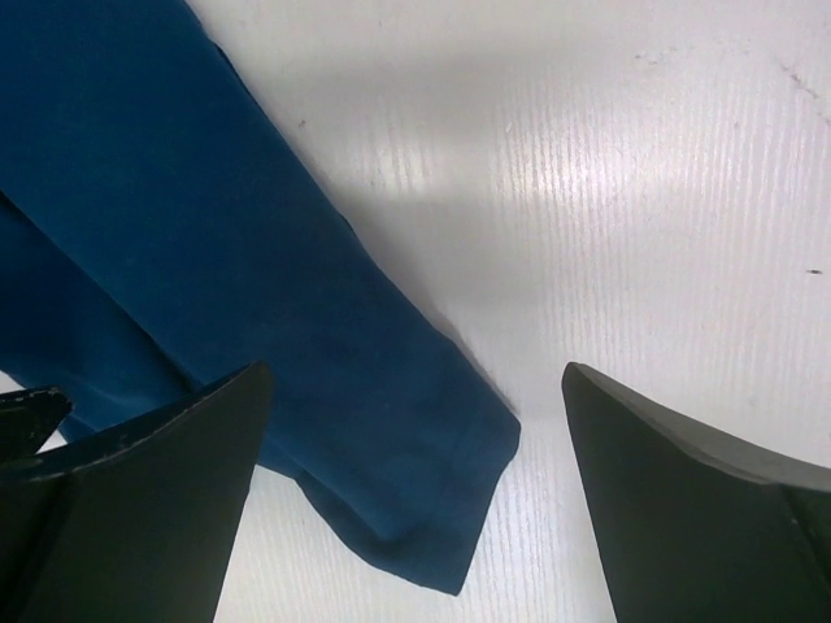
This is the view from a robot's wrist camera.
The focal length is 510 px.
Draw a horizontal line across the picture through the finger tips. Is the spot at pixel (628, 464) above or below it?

below

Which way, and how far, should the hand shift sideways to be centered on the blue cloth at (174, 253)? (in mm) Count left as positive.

95

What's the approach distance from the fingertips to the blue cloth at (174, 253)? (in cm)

6.5

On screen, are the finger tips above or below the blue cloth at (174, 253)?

below

